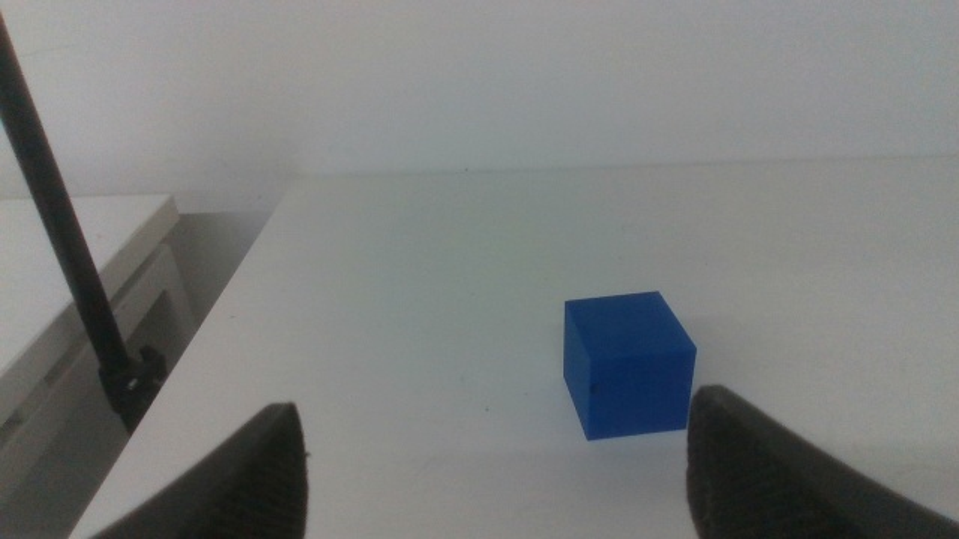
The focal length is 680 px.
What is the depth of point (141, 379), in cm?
48.6
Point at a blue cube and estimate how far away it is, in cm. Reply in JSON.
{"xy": [630, 364], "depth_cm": 30.8}
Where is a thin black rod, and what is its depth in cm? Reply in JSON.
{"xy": [68, 256], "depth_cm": 43.9}
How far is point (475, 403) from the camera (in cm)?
36.4
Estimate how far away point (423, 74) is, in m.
0.600
